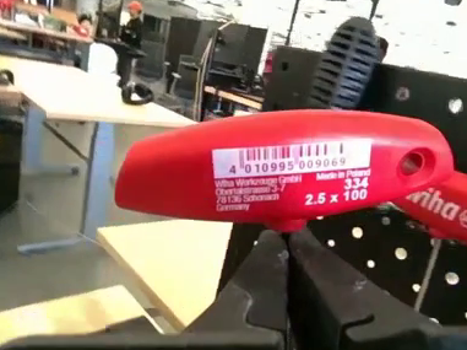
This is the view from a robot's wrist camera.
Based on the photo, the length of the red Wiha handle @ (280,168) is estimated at 8 cm.
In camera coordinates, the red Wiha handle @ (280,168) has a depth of 8 cm.
